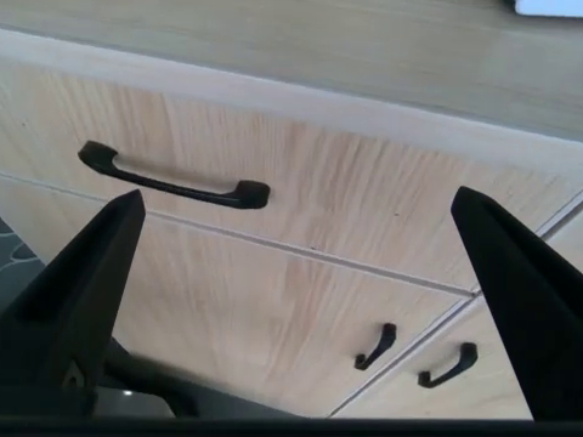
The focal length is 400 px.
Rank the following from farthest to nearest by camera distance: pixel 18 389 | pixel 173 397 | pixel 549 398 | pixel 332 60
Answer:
1. pixel 173 397
2. pixel 332 60
3. pixel 549 398
4. pixel 18 389

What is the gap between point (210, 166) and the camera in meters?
0.28

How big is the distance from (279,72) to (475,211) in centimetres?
13.6

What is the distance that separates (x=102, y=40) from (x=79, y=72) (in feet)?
0.11

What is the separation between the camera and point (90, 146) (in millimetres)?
289

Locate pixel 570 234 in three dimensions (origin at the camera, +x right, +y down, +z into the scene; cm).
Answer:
(16.8, 1.0, 24.7)

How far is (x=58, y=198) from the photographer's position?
37.9 centimetres

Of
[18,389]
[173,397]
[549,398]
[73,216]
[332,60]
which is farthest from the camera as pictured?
[173,397]

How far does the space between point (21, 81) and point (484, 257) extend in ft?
0.97

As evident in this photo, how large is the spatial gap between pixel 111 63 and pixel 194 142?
0.07 meters

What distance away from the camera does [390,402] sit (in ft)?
2.28

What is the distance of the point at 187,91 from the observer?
9.18 inches

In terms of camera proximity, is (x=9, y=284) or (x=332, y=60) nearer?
(x=332, y=60)

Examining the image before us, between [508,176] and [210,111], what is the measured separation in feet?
0.57

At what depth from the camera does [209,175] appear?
11.55 inches

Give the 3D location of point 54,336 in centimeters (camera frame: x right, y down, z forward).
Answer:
(-4.2, 2.1, 6.8)

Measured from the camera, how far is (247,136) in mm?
252

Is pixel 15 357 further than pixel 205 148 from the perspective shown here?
No

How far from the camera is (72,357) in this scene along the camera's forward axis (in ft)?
0.24

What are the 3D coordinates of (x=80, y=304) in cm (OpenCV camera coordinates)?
(-4.2, 1.7, 7.7)

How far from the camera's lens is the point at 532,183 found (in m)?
0.22

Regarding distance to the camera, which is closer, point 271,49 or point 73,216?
point 271,49

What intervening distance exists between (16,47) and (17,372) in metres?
0.25
